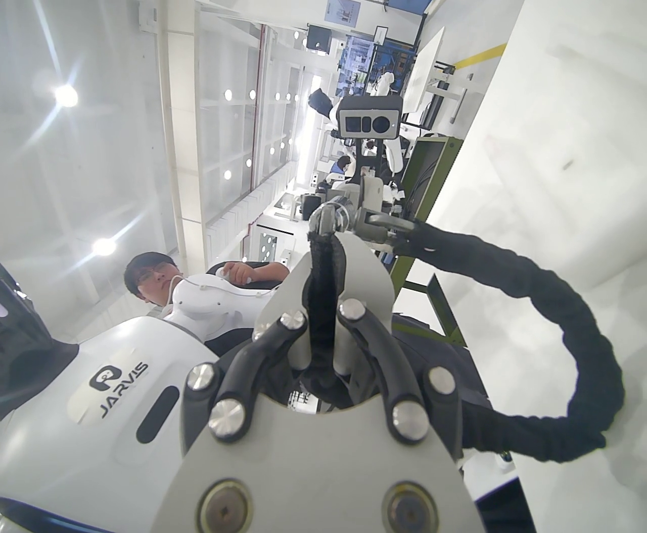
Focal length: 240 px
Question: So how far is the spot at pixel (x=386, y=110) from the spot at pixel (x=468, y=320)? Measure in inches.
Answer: 12.5 in

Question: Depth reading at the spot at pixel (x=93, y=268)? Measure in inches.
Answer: 133.6 in

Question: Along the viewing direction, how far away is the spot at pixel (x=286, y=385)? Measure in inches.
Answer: 3.3 in

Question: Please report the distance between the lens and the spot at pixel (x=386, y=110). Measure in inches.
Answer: 9.4 in

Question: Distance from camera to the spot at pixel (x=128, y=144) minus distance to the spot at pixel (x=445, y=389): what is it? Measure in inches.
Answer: 131.1 in

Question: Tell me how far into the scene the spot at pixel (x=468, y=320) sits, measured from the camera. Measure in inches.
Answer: 14.3 in

